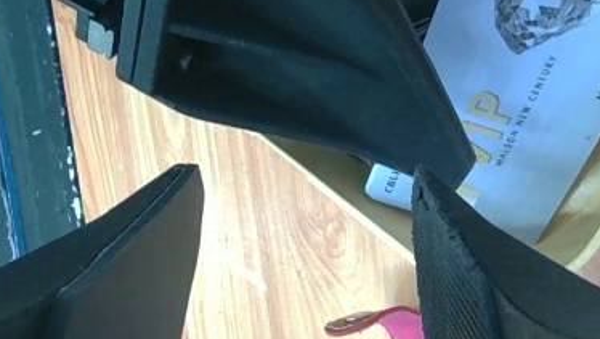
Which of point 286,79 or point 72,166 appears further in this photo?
point 72,166

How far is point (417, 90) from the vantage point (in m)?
0.15

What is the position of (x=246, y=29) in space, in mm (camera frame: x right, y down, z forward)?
(-12, -31, 151)

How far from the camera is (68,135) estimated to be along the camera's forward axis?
14.82 inches

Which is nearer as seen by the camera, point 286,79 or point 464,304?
point 464,304

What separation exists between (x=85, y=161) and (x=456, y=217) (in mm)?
294

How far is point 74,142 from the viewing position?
37.3cm

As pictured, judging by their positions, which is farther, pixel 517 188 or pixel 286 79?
pixel 517 188

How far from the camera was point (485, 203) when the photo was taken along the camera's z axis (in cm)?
20.8

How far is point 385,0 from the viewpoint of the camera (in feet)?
0.46

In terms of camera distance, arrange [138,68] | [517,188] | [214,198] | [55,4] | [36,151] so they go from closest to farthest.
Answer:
[138,68], [517,188], [214,198], [55,4], [36,151]

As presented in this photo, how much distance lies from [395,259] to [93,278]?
182 mm

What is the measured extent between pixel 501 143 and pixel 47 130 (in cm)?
27.3

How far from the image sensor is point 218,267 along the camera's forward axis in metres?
0.32

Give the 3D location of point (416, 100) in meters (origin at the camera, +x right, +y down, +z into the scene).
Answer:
(0.027, -0.016, 0.156)

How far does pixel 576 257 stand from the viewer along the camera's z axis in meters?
0.17

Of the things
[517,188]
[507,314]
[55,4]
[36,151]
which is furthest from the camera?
[36,151]

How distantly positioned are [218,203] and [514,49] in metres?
0.17

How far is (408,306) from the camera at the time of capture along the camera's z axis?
25.9 centimetres

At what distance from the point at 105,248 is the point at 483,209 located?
5.41 inches

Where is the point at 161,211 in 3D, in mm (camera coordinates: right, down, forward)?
(-23, 7, 117)

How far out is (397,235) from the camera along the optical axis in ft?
0.67
